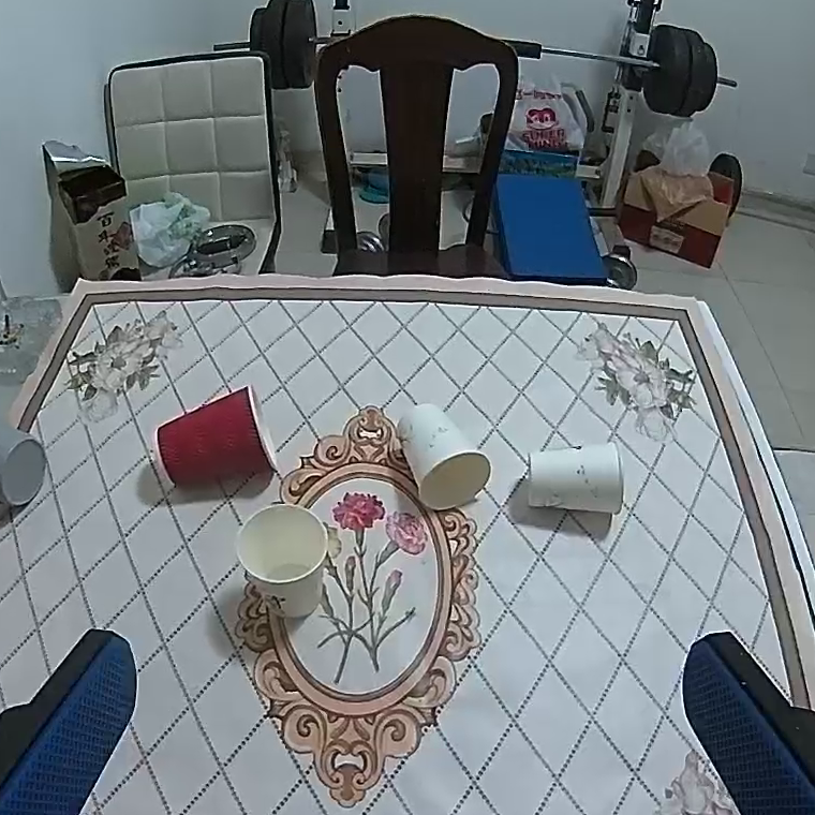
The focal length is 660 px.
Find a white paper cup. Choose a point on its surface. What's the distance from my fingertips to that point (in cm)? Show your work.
Where the fingertips would meet: pixel (412, 629), depth ~ 12.9 cm
White paper cup: pixel (452, 467), depth ~ 61.3 cm
Forward = object depth - fingertip depth = 61.3 - 12.9 = 48.4 cm
Right of the fingertips ~ 4.0 cm
Down from the fingertips ~ -1.8 cm
Total distance = sqrt(forward**2 + right**2 + down**2) = sqrt(48.4**2 + 4.0**2 + (-1.8)**2) = 48.6 cm
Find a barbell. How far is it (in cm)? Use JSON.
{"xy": [678, 79], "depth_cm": 177.2}
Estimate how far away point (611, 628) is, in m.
0.57
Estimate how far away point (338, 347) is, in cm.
79.5
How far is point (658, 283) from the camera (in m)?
2.13
